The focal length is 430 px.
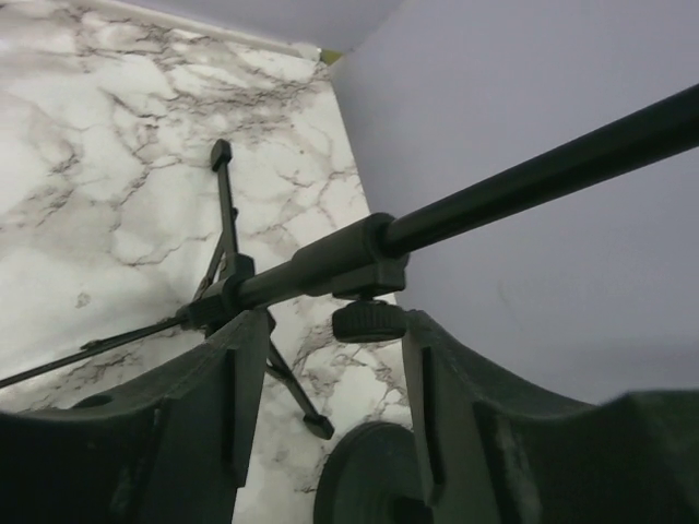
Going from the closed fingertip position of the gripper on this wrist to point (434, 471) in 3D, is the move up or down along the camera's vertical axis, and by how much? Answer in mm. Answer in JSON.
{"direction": "down", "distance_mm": 30}

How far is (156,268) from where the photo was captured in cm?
23.4

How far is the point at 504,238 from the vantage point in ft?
1.083

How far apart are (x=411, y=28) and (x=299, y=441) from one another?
0.331 metres

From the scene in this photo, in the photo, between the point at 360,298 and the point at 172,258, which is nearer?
the point at 360,298

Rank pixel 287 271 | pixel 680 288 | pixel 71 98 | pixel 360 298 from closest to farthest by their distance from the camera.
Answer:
pixel 360 298 → pixel 287 271 → pixel 71 98 → pixel 680 288

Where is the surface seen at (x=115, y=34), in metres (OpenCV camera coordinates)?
(-0.141, -0.136, 0.251)

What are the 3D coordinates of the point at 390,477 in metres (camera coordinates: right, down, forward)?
(0.026, 0.144, 0.289)

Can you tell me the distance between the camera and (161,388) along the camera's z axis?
81mm

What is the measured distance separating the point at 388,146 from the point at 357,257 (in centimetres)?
28.4

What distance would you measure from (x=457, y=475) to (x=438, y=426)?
1.7 cm

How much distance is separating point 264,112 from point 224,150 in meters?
0.064

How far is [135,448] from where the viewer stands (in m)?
0.061

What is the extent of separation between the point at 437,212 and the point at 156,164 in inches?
7.84

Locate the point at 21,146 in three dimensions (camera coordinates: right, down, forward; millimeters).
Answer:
(-160, -57, 205)

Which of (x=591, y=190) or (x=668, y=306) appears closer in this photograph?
(x=668, y=306)

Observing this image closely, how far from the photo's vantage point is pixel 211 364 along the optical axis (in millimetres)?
94

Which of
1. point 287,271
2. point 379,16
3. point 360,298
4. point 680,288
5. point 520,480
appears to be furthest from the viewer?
point 379,16

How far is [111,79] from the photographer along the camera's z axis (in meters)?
0.243

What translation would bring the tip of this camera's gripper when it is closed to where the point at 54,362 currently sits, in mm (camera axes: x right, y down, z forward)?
(-128, 25, 42)

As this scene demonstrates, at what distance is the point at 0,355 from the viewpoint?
181mm

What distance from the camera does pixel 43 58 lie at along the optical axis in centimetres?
22.2

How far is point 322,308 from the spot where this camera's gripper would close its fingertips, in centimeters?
15.7

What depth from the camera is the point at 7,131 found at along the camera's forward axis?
0.665 feet

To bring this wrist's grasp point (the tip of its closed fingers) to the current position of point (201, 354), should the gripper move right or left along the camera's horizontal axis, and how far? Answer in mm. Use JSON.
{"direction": "left", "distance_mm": 29}

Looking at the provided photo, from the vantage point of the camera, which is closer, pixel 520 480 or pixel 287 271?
pixel 520 480

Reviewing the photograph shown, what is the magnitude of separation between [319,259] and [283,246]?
16.2cm
